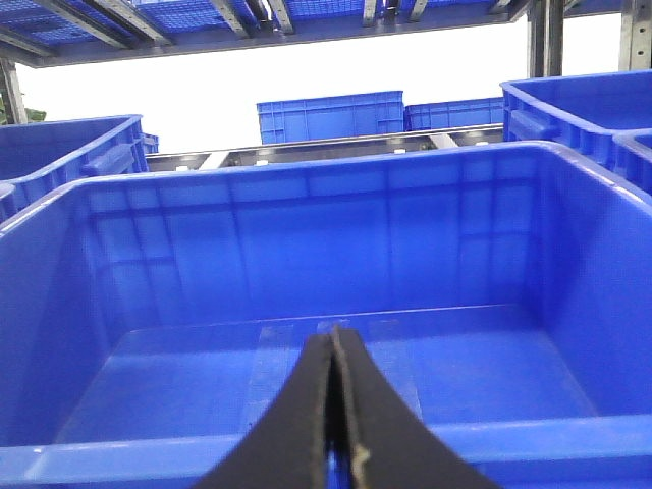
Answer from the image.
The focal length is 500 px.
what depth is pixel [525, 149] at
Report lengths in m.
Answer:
0.431
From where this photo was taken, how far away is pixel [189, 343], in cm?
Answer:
48.1
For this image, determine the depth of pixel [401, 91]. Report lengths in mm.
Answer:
1459
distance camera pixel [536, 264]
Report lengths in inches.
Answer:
17.9
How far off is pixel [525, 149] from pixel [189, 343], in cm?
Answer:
35.2
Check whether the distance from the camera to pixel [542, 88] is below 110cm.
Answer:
Yep.
